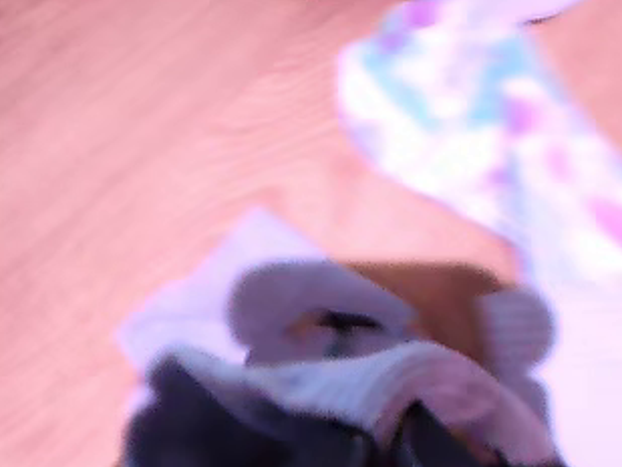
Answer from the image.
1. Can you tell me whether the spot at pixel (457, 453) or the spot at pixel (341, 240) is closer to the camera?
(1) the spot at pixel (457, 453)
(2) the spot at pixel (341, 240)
(1)
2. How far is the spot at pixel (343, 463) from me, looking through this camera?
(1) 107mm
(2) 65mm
(1)
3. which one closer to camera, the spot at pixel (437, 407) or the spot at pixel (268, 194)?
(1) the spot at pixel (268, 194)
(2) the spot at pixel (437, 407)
(2)
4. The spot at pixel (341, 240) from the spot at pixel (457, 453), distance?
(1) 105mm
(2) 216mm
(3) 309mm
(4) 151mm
(2)
